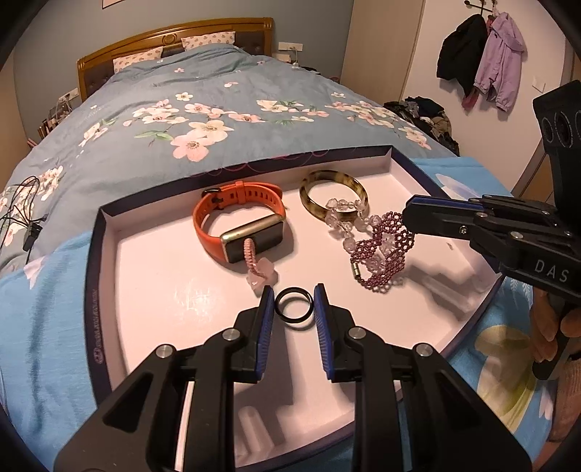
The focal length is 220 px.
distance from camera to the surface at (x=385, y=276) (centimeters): 14.7
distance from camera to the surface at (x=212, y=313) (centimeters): 12.2
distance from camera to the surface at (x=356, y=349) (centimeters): 7.2
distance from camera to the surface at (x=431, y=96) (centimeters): 122.2
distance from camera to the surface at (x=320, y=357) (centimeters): 11.3
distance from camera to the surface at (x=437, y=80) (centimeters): 110.0
